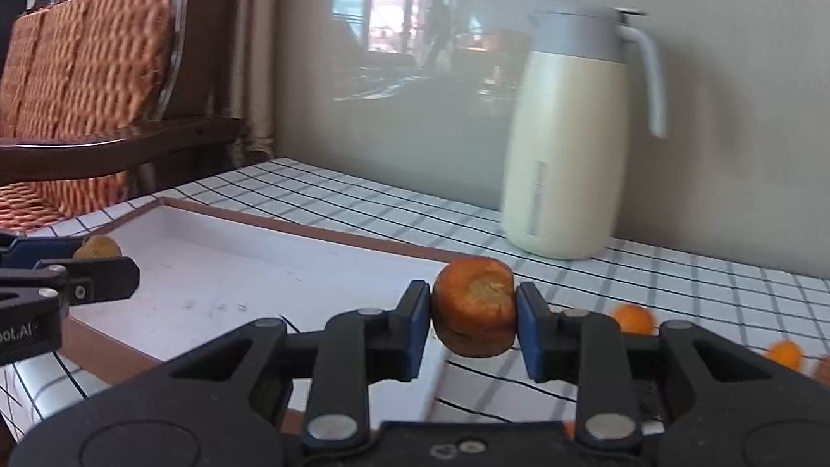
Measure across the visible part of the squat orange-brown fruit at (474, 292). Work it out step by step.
Physical span ≈ 2.9 cm
Endpoints: (474, 256), (474, 357)
Apparent span = 357 − 256 = 101 px
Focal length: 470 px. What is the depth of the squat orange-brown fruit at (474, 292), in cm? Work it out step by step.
Depth = focal length × physical span ÷ apparent span = 470 × 2.9 ÷ 101 = 13.5 cm
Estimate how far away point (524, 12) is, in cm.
59.8
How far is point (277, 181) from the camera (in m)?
0.653
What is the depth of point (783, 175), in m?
0.497
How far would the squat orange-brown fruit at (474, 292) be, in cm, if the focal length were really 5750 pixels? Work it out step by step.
Depth = focal length × physical span ÷ apparent span = 5750 × 2.9 ÷ 101 = 165.1 cm
